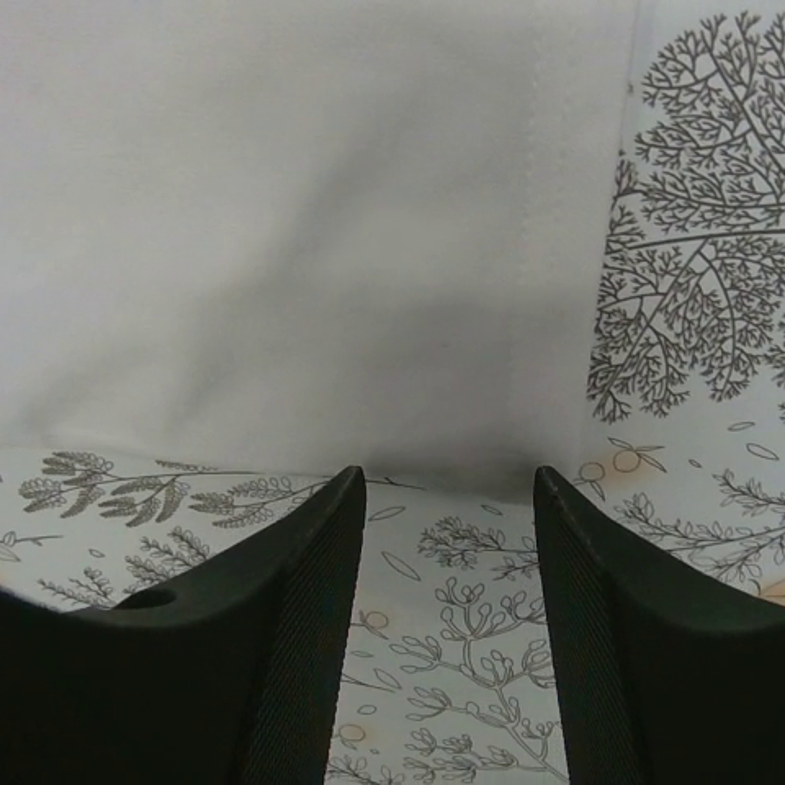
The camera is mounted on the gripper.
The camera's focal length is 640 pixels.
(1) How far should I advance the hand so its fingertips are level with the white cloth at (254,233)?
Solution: about 3.6 cm
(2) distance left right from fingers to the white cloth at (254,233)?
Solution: left by 4.2 cm
